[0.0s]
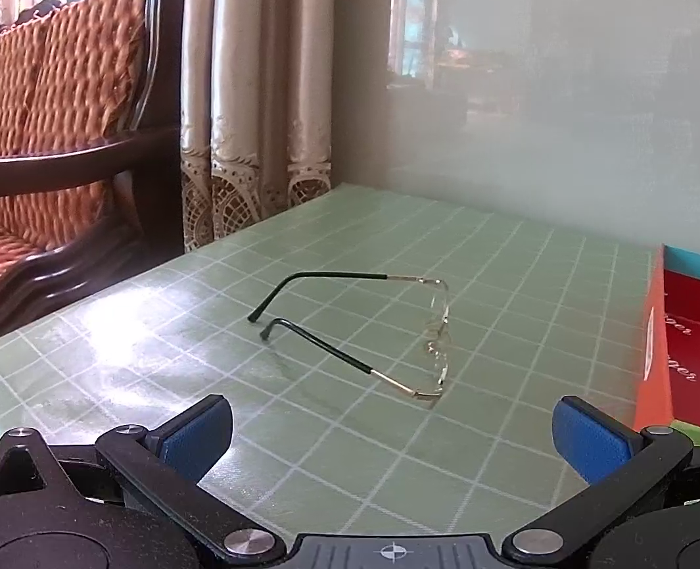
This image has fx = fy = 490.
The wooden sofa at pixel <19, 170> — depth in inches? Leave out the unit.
19.0
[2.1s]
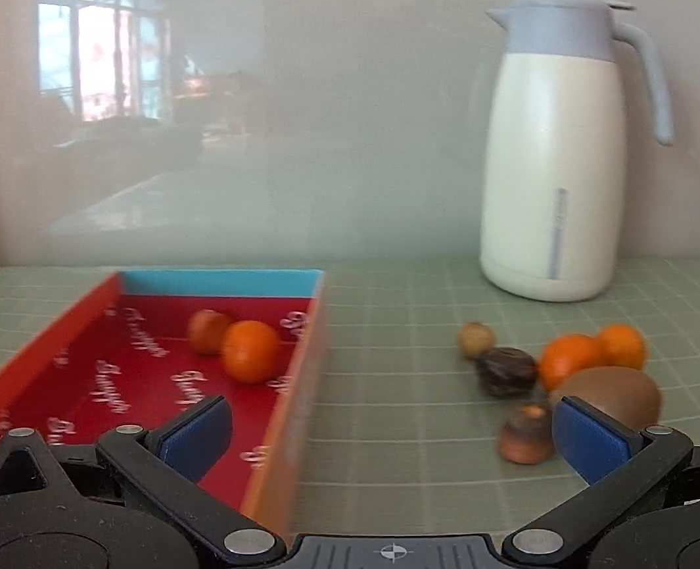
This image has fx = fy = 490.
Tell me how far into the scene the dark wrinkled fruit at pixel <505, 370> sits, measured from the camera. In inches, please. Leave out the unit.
10.7
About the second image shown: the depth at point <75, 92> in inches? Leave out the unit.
19.6
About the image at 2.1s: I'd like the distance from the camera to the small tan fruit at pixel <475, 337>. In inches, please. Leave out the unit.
12.5
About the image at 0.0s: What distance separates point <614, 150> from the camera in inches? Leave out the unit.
19.4
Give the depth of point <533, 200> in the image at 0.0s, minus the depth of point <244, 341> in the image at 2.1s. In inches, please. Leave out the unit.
10.7
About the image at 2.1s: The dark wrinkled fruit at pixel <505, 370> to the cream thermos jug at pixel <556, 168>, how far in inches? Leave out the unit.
7.0
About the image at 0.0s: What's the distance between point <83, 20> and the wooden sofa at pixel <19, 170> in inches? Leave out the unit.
18.1
